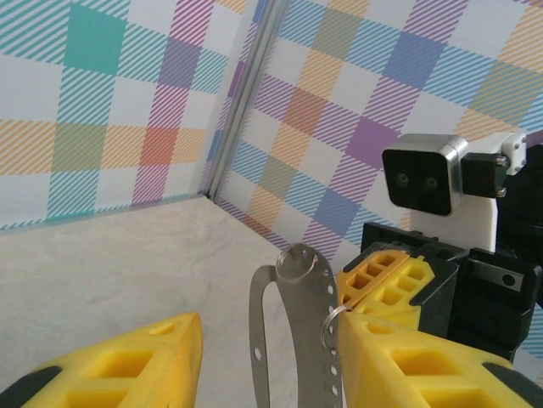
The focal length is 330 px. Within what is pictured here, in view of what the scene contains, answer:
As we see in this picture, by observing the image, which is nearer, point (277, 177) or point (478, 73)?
point (478, 73)

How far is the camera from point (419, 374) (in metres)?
0.073

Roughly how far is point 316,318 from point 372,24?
2.282 feet

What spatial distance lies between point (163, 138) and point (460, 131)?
0.601 meters

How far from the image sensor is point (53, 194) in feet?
1.890

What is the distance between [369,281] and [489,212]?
0.078 metres

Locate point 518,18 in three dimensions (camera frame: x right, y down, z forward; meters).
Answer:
(0.427, -0.316, 0.561)

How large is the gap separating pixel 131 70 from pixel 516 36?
2.195 ft

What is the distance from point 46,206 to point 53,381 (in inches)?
24.40

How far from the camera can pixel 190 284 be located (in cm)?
55.7

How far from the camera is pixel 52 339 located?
384 millimetres

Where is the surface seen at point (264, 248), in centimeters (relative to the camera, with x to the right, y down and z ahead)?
(-0.5, 9.8, 75.4)

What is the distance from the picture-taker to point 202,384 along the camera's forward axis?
0.405 metres

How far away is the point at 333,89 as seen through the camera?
744mm

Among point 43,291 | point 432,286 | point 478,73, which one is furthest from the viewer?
point 478,73

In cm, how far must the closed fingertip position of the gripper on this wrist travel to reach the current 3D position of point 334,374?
8.7

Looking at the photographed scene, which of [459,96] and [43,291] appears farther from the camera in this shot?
[459,96]

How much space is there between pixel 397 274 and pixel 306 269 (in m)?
0.050

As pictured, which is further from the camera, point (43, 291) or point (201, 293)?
point (201, 293)

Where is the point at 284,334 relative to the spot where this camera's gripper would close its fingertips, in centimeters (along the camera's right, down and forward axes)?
(2.8, 17.3, 44.4)

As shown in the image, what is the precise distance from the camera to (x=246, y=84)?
0.823 m

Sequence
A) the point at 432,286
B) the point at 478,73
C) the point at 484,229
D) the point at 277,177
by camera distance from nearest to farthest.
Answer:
the point at 432,286, the point at 484,229, the point at 478,73, the point at 277,177

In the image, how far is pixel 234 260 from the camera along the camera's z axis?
66.8cm

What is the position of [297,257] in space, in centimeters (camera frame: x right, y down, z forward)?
(1.7, 2.8, 18.0)

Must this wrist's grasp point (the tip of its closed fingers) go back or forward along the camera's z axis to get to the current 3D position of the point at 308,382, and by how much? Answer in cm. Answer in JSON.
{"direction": "forward", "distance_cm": 7.6}

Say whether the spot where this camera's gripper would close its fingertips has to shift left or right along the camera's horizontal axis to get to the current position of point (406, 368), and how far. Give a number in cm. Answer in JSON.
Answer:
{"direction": "right", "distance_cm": 3.0}

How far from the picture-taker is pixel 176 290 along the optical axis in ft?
1.745
